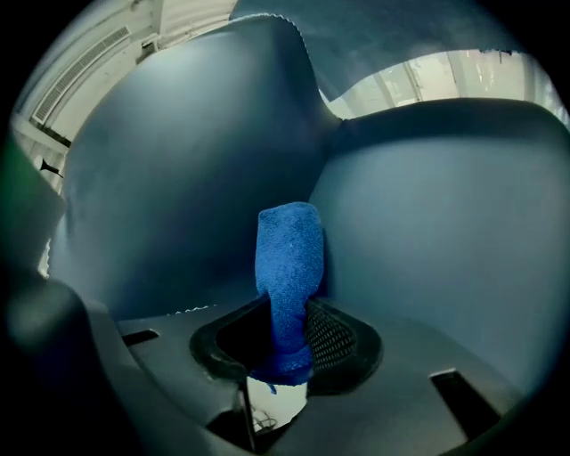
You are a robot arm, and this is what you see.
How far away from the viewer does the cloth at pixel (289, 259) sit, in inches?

4.0 inches

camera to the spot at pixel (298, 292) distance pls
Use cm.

9.2 centimeters

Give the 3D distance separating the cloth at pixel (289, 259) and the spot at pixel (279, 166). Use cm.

12.0 centimeters

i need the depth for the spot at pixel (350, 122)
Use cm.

18.7 centimeters

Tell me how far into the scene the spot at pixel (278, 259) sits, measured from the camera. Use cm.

10.4 centimeters

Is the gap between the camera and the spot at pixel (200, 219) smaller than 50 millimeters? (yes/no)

no

